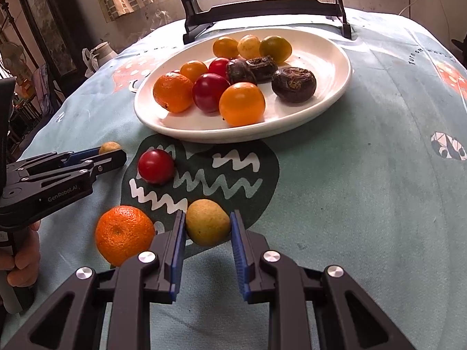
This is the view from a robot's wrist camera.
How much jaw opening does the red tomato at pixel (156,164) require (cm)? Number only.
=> 3.1
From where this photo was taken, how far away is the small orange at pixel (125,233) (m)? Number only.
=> 0.125
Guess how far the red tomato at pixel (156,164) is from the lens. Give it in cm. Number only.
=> 17.0
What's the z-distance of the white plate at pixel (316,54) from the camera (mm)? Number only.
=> 223
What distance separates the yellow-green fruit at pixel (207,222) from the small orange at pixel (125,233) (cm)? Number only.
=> 5.8
